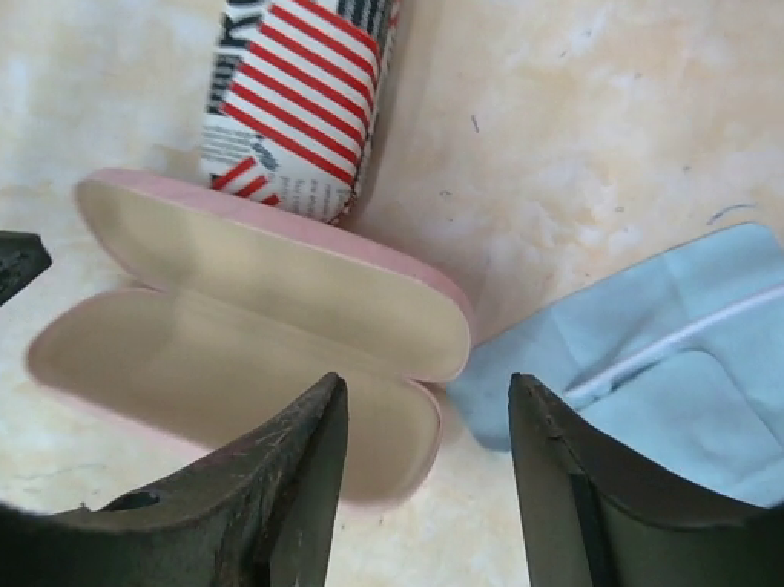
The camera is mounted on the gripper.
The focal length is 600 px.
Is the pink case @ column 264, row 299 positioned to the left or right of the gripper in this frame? For the pink case @ column 264, row 299, it's left.
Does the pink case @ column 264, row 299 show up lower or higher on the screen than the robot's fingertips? The pink case @ column 264, row 299 is higher in the image.
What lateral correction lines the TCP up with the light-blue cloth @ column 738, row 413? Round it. Approximately 4 inches right.
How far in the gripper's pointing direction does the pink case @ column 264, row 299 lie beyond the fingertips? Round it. 3 inches.
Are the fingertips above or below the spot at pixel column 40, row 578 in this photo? In the photo, the fingertips are above the spot at pixel column 40, row 578.
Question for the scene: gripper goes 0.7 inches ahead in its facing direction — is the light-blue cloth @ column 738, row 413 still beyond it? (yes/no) yes
